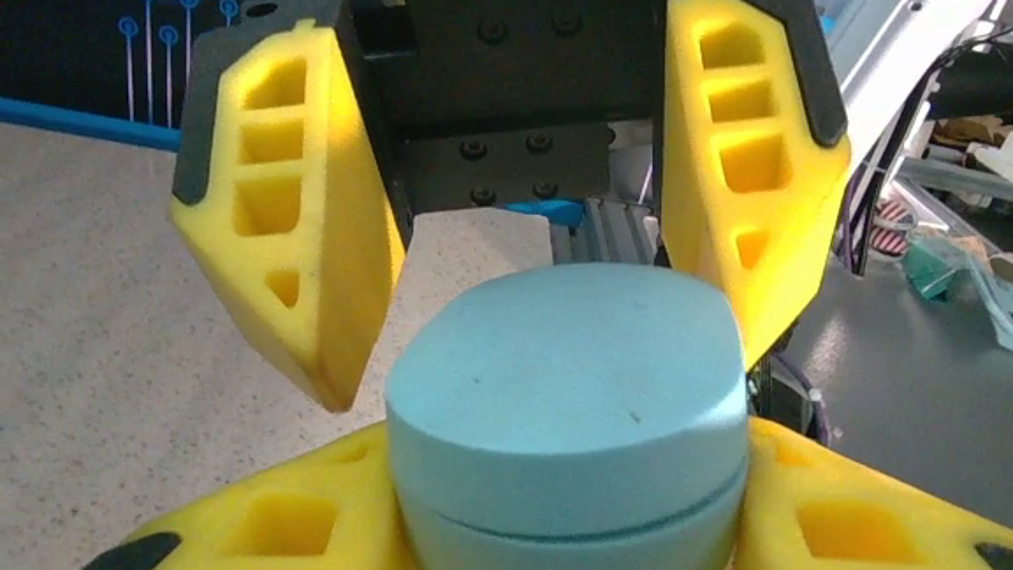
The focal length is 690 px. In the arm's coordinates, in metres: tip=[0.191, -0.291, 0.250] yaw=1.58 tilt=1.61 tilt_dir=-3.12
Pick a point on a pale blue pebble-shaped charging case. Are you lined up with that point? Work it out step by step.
Pale blue pebble-shaped charging case: pixel (563, 393)
Where the gripper would land if lowered vertically: (571, 466)
Offset right in the picture ≈ -0.007 m
Offset up in the picture ≈ -0.018 m (measured parallel to the ground, though from here the point appears above the landing spot)
Picture right, in the arm's axes = (cos(yaw), sin(yaw)) = (cos(1.58), sin(1.58)) = (-0.009, 1.000)
Picture up, in the arm's axes = (-sin(yaw), cos(yaw)) = (-1.000, -0.009)
Move = offset right × picture right + offset up × picture up = -0.007 × (-0.009, 1.000) + (-0.018) × (-1.000, -0.009) = (0.018, -0.007) m
Goal = tip + move = (0.191, -0.291) + (0.018, -0.007) = (0.209, -0.298) m
Distance to move = √(0.018² + (-0.007)²) = 0.019 m
Lined up (within 0.02 m)? 0.019 < 0.02, so yes
